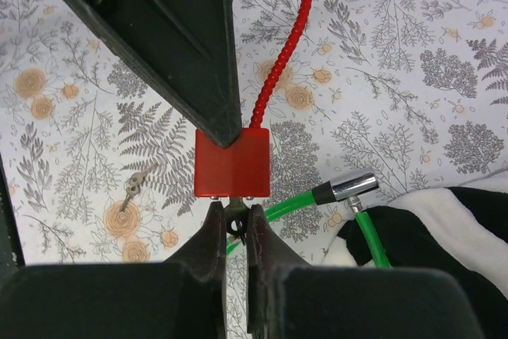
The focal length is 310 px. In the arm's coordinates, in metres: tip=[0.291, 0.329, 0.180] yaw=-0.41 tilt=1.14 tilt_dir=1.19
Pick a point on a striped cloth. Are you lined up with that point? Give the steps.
Striped cloth: pixel (456, 229)
Going straight down, the gripper lands at: (250, 233)
Gap right in the picture ≈ 0.182 m
Gap up in the picture ≈ 0.000 m
Picture right, in the arm's axes = (cos(yaw), sin(yaw)) = (cos(-0.41), sin(-0.41)) = (0.917, -0.399)
Picture up, in the arm's axes = (-sin(yaw), cos(yaw)) = (0.399, 0.917)
Move = gap right × picture right + gap up × picture up = 0.182 × (0.917, -0.399) + 0.000 × (0.399, 0.917) = (0.167, -0.073) m
New position = tip + move = (0.291, 0.329) + (0.167, -0.073) = (0.458, 0.256) m
Length of the move = √(0.167² + (-0.073)²) = 0.182 m
Lined up (within 0.02 m)? 0.182 ≥ 0.02, so no
